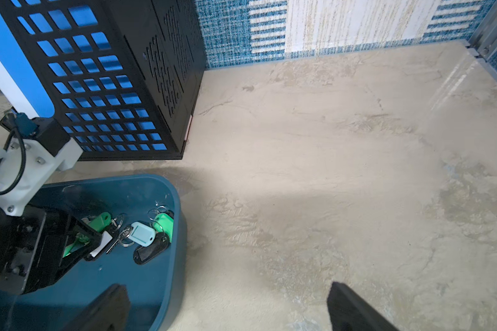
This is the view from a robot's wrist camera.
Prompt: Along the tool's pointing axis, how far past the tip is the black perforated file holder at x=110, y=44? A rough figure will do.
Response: About 18 centimetres

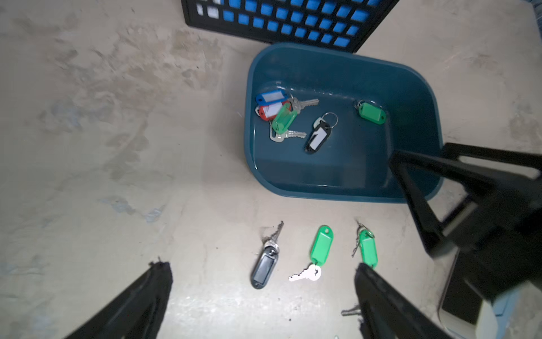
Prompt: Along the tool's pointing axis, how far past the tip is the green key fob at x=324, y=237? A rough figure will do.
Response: About 12 centimetres

